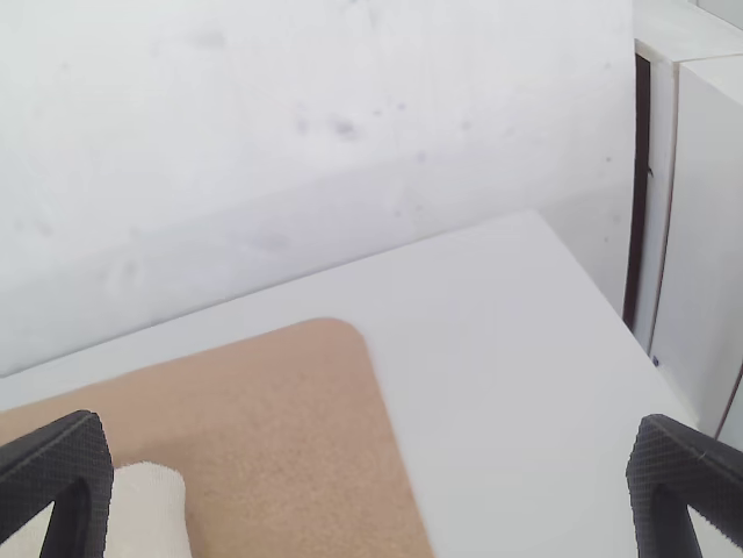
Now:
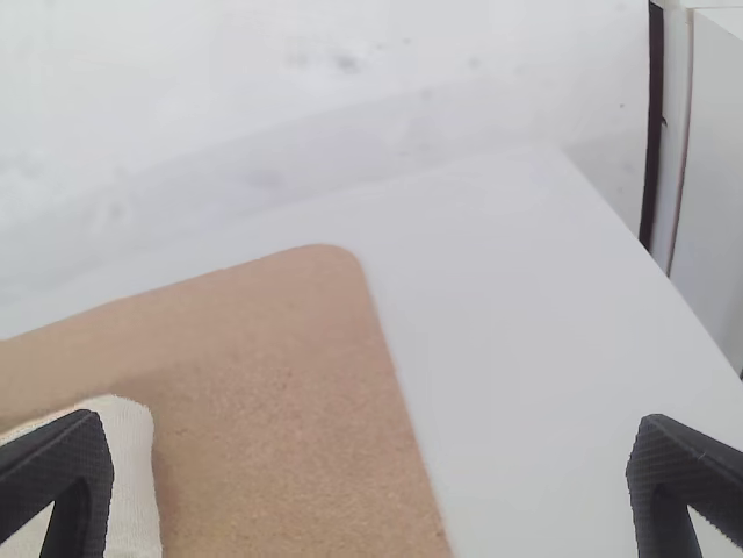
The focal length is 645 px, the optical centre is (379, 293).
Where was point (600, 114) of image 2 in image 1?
[588, 168]
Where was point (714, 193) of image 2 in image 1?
[698, 240]
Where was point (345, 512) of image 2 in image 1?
out of view
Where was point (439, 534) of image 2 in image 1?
out of view
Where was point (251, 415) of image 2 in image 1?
[270, 478]
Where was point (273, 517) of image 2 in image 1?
out of view
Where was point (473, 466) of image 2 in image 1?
[464, 521]
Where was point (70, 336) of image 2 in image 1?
[97, 401]
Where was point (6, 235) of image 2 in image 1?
[20, 291]
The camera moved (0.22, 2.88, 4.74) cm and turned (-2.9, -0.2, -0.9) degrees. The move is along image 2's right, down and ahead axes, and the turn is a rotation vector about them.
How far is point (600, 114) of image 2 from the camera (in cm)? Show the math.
In image 1: (588, 168)
Lens distortion: too large to triangulate
Depth ≈ 80.1 cm
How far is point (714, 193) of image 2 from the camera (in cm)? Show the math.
In image 1: (698, 240)
Lens distortion: too large to triangulate
Depth ≈ 75.9 cm
